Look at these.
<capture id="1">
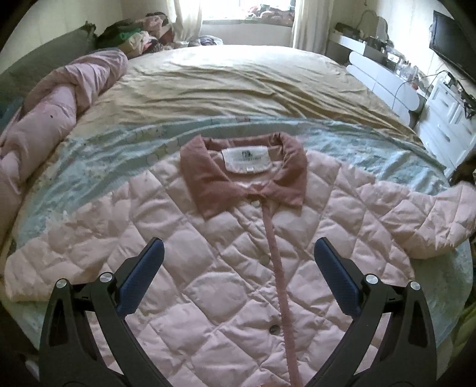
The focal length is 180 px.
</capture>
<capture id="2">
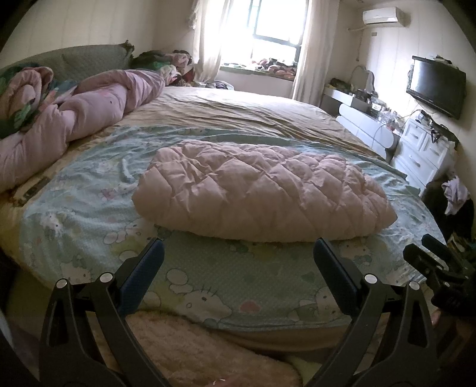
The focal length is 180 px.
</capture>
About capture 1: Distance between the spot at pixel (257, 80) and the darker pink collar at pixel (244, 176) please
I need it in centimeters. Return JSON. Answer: {"result_cm": 49.8}
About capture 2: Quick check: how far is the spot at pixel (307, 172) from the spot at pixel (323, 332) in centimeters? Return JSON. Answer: {"result_cm": 31.4}
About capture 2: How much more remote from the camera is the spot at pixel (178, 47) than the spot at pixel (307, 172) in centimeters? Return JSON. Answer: {"result_cm": 175.4}
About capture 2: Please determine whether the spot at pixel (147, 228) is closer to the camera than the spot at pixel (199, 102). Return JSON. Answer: {"result": true}
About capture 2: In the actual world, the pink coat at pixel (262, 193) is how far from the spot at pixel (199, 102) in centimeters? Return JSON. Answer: {"result_cm": 107.8}
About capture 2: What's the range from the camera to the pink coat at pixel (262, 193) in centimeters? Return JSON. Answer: {"result_cm": 28.7}
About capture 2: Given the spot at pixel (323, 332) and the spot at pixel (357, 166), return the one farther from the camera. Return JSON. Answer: {"result": "spot at pixel (357, 166)"}
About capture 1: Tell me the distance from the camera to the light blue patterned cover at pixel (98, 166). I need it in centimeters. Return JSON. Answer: {"result_cm": 38.0}
